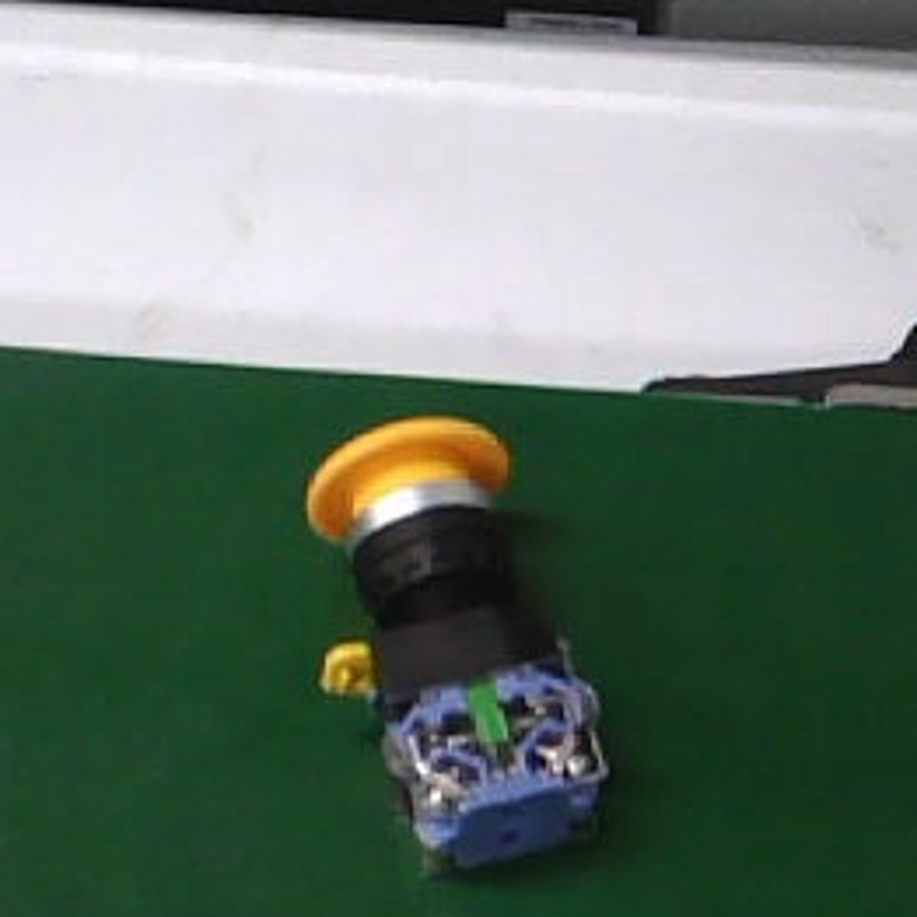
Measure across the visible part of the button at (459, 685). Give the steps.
Physical size ≈ 8.0 cm
Edges: (365, 432), (523, 855)
Apparent size = √((523 − 365)² + (855 − 432)²) = 452 px
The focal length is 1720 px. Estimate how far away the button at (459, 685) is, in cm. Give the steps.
Depth = focal length × physical size / apparent size = 1720 × 8.0 / 452 = 30.4 cm
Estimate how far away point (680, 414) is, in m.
0.34
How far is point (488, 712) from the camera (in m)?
0.28
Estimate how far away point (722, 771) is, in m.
0.30
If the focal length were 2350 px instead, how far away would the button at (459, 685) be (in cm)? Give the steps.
Depth = focal length × physical size / apparent size = 2350 × 8.0 / 452 = 41.6 cm
